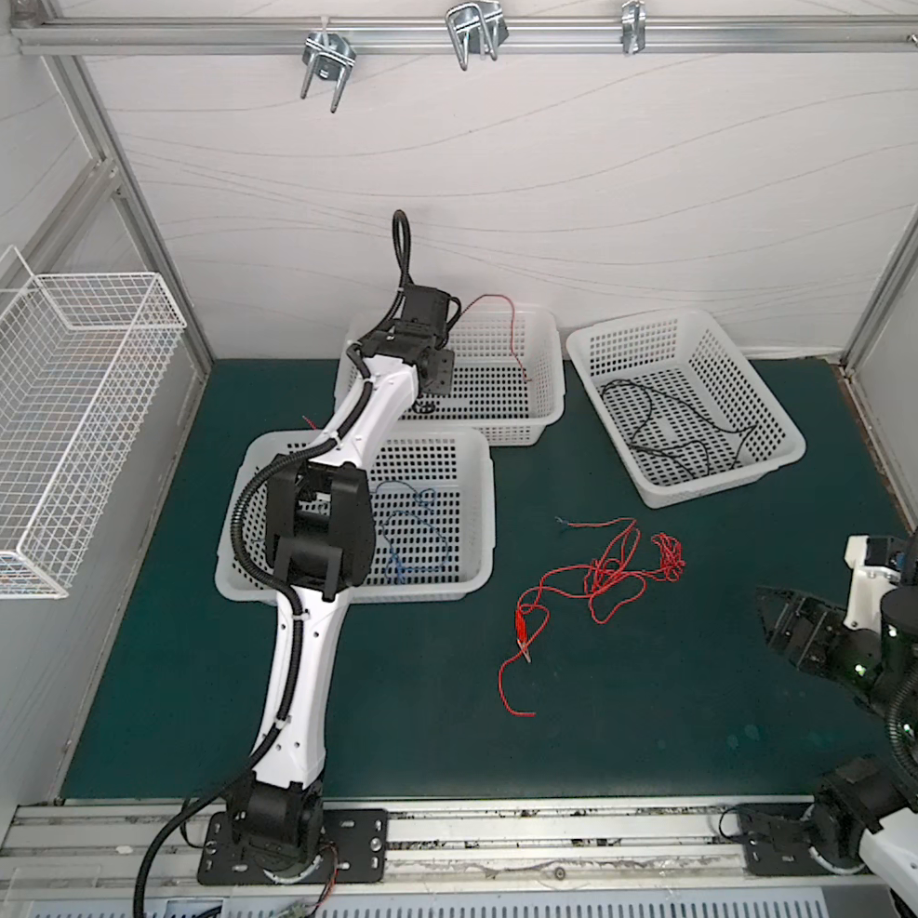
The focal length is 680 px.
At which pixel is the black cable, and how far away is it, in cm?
(671, 425), 114.3 cm
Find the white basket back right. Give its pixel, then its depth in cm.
(633, 371), 122.0 cm
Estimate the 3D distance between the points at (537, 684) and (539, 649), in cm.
4.4
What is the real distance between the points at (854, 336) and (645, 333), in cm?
39.9
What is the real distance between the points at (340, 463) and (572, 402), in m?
0.512
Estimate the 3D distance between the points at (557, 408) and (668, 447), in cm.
20.2
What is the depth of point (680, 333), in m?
1.196
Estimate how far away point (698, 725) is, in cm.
84.1
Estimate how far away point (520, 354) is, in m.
1.232
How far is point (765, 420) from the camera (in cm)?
105.8
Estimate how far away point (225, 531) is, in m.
0.897
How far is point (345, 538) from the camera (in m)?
0.637
